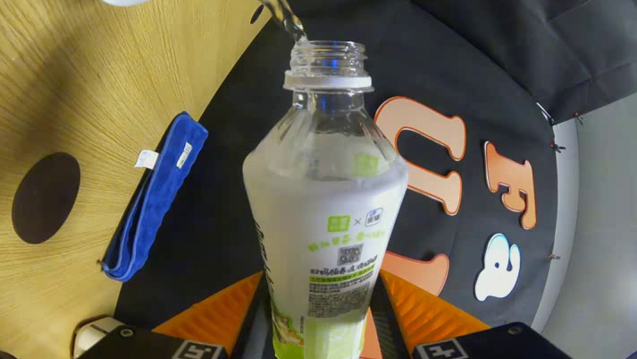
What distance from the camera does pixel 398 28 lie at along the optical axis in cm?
74.3

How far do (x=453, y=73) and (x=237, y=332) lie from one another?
0.97 m

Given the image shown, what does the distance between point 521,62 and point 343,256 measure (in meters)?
1.21

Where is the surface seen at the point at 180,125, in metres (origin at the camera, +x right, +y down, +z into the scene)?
(-0.219, -0.091, 0.408)

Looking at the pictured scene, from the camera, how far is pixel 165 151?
38.0 cm

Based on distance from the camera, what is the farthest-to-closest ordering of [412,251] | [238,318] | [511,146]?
1. [511,146]
2. [412,251]
3. [238,318]

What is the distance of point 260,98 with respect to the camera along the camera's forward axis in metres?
0.59

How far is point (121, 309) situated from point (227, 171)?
1.398 feet

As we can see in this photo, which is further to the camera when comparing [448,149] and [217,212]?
[448,149]

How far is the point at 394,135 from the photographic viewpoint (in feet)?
2.23

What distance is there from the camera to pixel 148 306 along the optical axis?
448mm

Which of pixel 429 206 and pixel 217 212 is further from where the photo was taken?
pixel 429 206

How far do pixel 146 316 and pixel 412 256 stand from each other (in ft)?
1.94

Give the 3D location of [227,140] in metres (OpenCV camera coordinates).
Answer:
(-0.187, -0.088, 0.559)

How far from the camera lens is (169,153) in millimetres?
394

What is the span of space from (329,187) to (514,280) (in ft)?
3.27

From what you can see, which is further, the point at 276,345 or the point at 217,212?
the point at 217,212

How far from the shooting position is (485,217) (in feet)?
2.39

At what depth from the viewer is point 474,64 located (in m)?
0.84

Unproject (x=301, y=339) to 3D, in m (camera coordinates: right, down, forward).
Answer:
(-0.008, 0.092, 0.122)

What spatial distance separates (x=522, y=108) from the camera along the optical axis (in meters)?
0.95

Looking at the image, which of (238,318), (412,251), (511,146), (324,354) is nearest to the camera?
(238,318)

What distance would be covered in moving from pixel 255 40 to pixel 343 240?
0.68 metres
